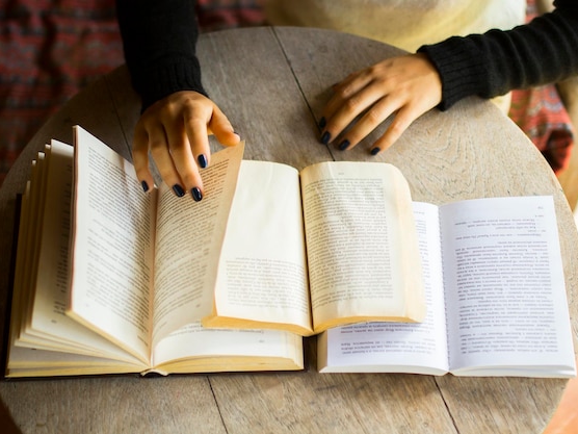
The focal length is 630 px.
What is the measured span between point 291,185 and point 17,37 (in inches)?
35.1

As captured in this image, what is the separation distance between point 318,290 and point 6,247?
407mm

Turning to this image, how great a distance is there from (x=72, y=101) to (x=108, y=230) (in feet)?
1.13

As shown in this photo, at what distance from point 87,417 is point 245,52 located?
0.59 meters

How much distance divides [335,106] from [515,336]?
1.31 feet

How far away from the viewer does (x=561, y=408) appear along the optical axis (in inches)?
54.2

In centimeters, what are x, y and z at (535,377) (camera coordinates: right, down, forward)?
(29, 19, 74)

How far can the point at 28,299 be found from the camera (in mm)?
658

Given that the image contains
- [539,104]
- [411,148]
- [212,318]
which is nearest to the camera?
[212,318]

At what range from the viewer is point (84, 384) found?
2.38 feet

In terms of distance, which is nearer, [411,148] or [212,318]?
[212,318]

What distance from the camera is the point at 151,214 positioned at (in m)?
0.76

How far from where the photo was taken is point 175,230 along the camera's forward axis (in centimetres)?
72

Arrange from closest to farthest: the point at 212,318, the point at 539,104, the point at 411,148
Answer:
the point at 212,318 < the point at 411,148 < the point at 539,104

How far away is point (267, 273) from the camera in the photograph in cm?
71

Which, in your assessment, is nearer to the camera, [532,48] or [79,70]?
[532,48]

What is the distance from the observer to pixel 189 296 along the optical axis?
2.10 ft

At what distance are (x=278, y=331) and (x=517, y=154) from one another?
1.46ft

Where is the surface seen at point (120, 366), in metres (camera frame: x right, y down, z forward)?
(-0.19, 0.16, 0.69)

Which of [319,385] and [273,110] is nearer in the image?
[319,385]

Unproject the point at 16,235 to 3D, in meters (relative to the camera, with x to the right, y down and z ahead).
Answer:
(-0.35, 0.02, 0.81)

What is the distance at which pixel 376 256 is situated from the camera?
72 centimetres

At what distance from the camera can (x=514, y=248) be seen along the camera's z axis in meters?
0.79
